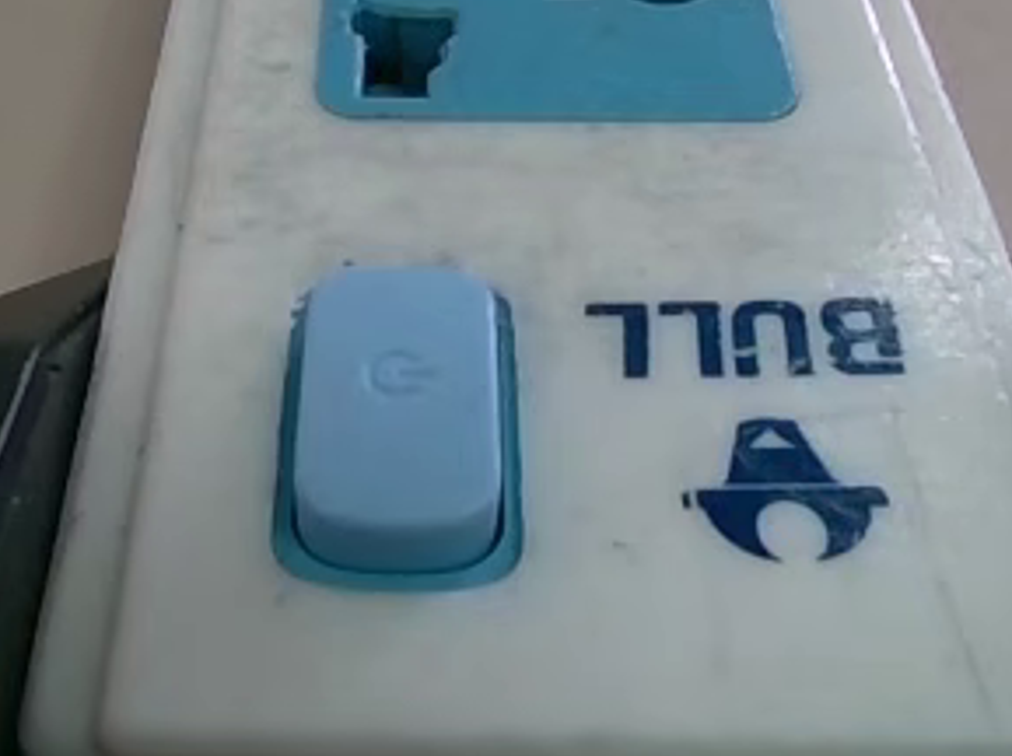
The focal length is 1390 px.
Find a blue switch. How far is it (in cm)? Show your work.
Position in the image: (397, 467)
Edge pixels: (285, 428), (513, 428)
Apparent size = 513 - 285 = 228 px
Actual size: about 1.2 cm
Depth = focal length * actual size / apparent size = 1390 * 1.2 / 228 = 7.3 cm
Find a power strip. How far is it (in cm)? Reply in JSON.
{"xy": [593, 572], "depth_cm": 7.0}
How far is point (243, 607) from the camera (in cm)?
6.8
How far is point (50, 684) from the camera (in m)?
0.066
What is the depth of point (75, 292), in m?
0.089
